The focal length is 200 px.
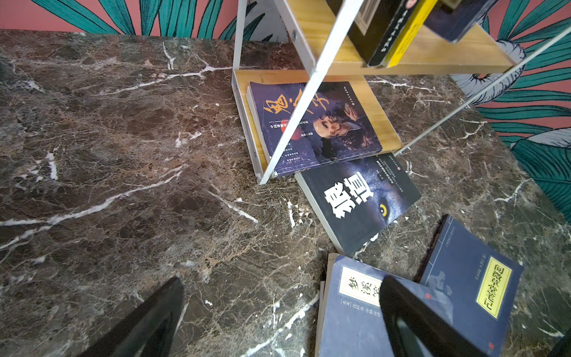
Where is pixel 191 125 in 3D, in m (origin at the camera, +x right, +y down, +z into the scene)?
(-0.147, -0.073, 0.333)

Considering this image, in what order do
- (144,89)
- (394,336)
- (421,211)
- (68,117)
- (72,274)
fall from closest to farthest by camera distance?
(394,336), (72,274), (68,117), (144,89), (421,211)

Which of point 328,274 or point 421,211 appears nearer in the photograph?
point 328,274

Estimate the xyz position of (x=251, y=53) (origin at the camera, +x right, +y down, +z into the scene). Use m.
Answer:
(-0.063, -0.245, 0.443)

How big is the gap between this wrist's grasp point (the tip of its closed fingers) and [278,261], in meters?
0.197

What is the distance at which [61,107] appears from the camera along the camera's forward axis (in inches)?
11.41

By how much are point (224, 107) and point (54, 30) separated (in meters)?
0.316

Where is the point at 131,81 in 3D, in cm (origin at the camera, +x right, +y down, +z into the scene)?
(-25.0, -14.3, 33.8)

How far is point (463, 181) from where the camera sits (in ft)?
1.489

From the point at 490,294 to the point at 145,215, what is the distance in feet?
1.768

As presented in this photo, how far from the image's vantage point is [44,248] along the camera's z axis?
0.222 metres

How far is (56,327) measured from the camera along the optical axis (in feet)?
0.654

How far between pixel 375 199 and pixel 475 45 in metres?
0.227

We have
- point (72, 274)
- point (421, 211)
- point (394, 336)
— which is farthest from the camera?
point (421, 211)

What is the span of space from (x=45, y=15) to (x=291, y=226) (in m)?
0.512

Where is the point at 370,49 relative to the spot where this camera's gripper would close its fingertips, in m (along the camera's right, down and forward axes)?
(0.068, -0.136, 0.054)

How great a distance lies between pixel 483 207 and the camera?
433mm

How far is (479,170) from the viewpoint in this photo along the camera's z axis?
48.6 centimetres

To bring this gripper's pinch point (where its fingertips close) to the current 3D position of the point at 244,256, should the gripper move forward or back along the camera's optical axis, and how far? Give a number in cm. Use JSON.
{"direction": "forward", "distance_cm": 17.7}

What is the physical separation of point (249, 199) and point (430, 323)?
10.20 inches

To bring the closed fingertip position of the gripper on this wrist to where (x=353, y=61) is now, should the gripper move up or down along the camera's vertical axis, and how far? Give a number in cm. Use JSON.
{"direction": "up", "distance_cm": 13.0}

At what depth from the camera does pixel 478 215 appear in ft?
1.377

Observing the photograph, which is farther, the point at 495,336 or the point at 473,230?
the point at 473,230

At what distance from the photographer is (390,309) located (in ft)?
0.285

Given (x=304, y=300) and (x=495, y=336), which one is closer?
(x=304, y=300)

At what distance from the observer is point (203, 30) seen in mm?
427

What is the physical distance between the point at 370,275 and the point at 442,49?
265 millimetres
